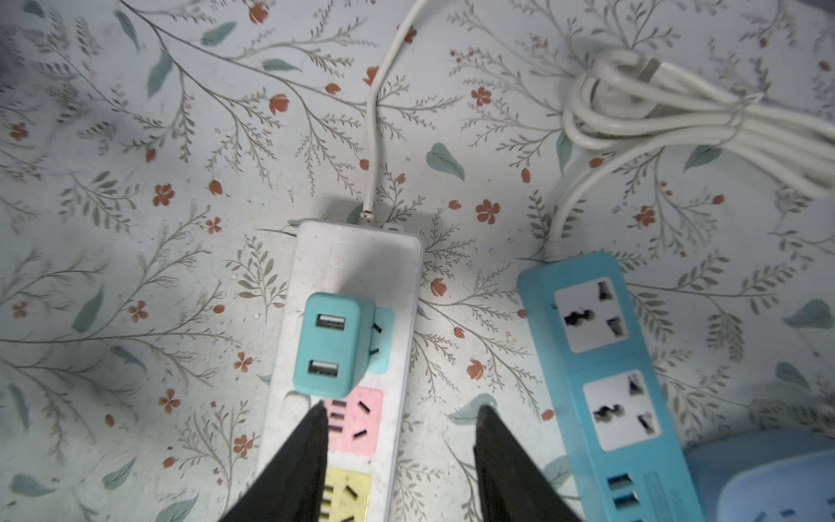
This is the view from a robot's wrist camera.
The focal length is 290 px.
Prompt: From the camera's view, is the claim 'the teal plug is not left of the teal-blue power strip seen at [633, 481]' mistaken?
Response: Yes.

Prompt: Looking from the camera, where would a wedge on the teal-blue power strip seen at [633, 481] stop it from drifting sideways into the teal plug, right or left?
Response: Left.

